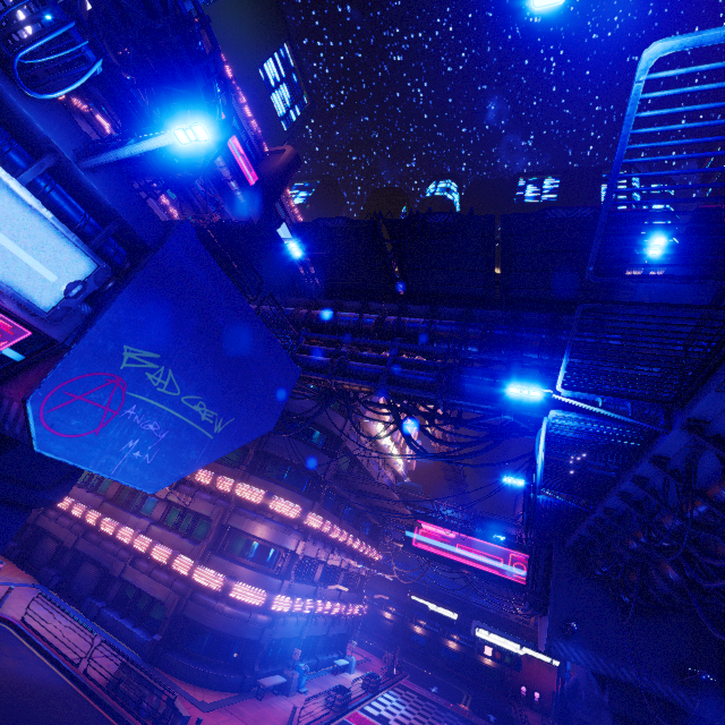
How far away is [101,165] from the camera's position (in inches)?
301

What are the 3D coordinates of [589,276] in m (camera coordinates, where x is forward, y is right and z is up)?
(5.48, 3.44, 1.29)

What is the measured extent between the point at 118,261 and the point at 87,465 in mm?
4699

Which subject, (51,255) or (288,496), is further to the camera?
(288,496)

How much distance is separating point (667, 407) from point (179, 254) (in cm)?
1209

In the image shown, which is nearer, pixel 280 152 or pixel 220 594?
pixel 220 594

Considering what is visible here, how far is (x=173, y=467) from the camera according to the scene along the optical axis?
1009 cm

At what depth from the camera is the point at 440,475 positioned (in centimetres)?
7800

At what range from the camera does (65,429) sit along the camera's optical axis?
7.58m

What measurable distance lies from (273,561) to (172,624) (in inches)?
228

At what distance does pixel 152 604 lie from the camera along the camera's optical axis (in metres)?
20.7

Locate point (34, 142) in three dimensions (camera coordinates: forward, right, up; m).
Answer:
(7.17, -6.49, 4.36)

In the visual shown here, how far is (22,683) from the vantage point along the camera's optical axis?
13.6 metres

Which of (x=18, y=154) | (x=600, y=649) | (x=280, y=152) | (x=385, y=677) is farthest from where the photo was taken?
(x=280, y=152)

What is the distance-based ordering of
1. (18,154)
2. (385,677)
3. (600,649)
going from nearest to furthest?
(18,154)
(600,649)
(385,677)

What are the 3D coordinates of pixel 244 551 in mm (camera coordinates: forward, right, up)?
(21438, -7001, -11154)

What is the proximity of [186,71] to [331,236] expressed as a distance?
8671mm

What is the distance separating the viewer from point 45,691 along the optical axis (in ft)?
44.8

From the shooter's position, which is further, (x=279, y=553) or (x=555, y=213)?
(x=279, y=553)

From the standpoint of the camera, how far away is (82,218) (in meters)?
7.80

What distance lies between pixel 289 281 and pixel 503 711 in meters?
50.6

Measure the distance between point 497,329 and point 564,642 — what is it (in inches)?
617

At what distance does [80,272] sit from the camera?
7.34 meters
